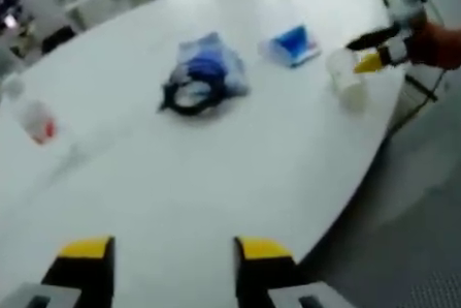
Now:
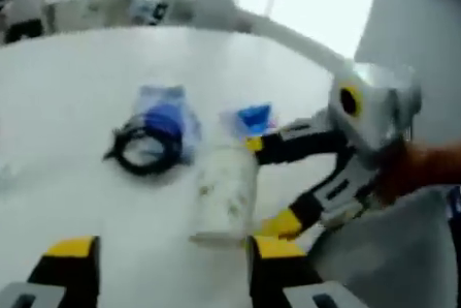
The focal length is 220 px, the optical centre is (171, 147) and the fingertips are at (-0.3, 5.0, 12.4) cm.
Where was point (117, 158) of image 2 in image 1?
[170, 107]
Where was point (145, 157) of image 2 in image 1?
[196, 98]
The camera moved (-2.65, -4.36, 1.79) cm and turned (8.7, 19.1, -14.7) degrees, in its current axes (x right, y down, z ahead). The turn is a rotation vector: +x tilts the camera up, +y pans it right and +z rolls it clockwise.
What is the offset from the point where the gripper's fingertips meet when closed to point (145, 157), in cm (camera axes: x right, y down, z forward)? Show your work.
Match in image 1: (196, 98)
Lens distortion: small
Corrected for the turn = (196, 98) rotated by (-8.7, -19.1, 14.7) degrees = (130, 130)
Disparity in y = 130 - 157 = -27 px
Pixels from centre = 130 - 147 = -17 px
Depth = (focal length * move down - pixels from centre * move ahead) / disparity = (220 * (-4.36) - (-17) * 1.79) / (-27) = (-959.2 - (-30.43)) / (-27) = -928.77 / (-27) = 34.4 cm
Right of the camera = (x - centre x) * depth / focal length = (145 - 171) * 34.4 / 220 = -4.1 cm
Down from the camera = (y - centre y) * depth / focal length = (157 - 147) * 34.4 / 220 = 1.6 cm
From the fingertips = (right, down, depth) - fingertips = (-4.1, 1.6, 34.4) - (-0.3, 5.0, 12.4) = (-3.8, -3.4, 22.0) cm
Between the fingers? no
